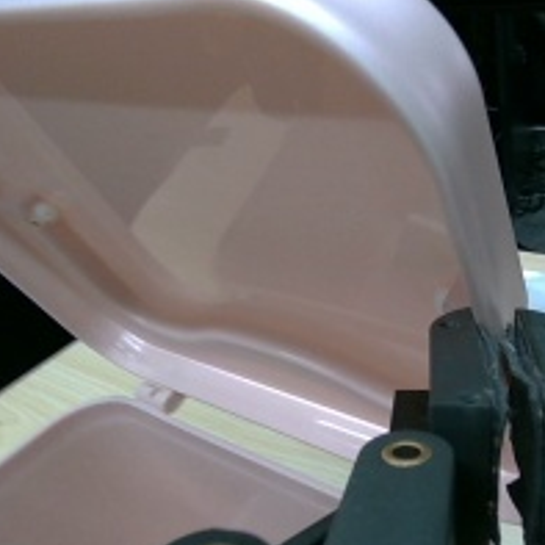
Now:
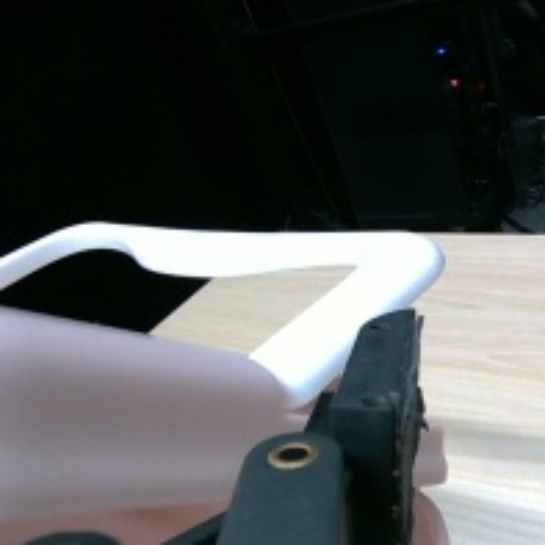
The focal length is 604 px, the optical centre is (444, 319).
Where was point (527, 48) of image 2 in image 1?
[532, 57]
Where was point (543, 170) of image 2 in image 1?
[533, 180]
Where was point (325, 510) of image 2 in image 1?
on the gripper
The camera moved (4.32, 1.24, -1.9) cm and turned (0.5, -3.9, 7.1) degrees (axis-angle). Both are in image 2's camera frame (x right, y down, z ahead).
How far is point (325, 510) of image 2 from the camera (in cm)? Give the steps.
In image 1: it moves with the camera, so can't triangulate
Depth: about 5.9 cm
